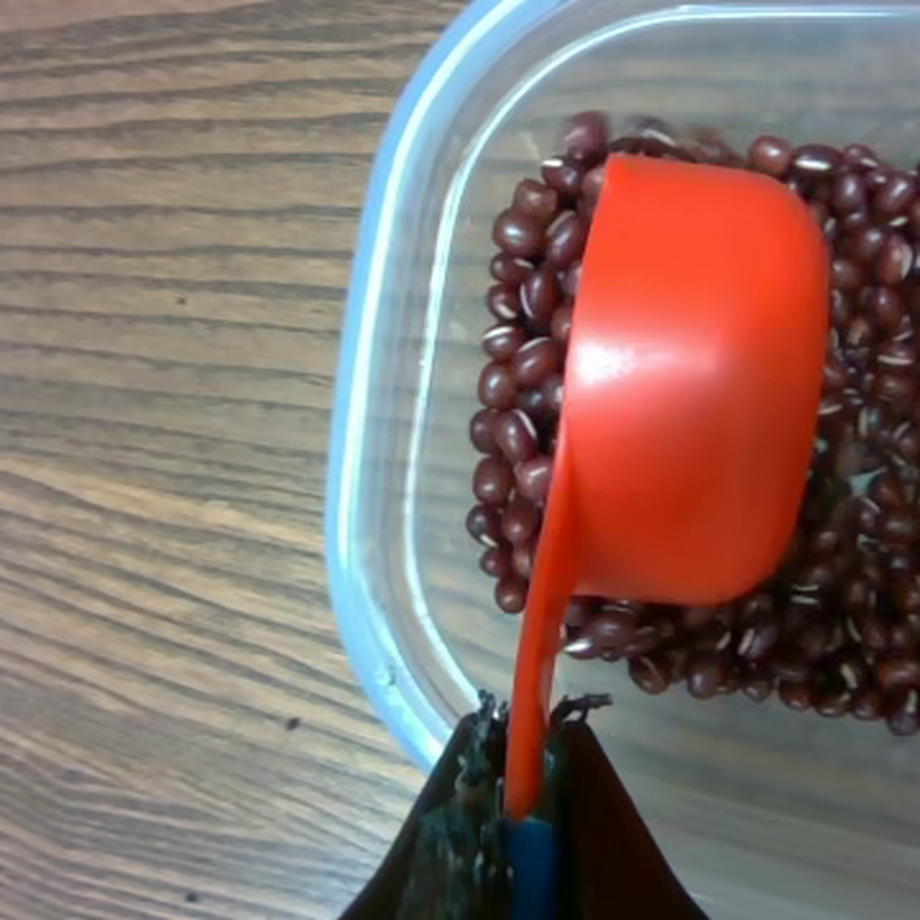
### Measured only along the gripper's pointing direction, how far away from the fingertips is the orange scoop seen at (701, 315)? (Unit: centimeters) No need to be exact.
Roughly 2 cm ahead of the tips.

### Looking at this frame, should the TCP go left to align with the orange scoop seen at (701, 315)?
No.

